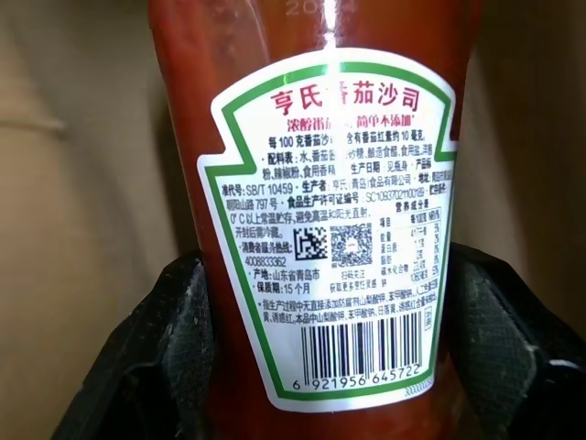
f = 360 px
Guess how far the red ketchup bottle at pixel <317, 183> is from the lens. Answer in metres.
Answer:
0.064 m
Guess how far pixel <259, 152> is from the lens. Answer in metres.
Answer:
0.064 m
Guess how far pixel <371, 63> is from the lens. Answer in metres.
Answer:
0.062 m
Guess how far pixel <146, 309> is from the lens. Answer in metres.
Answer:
0.068 m
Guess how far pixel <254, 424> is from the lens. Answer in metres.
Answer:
0.076 m
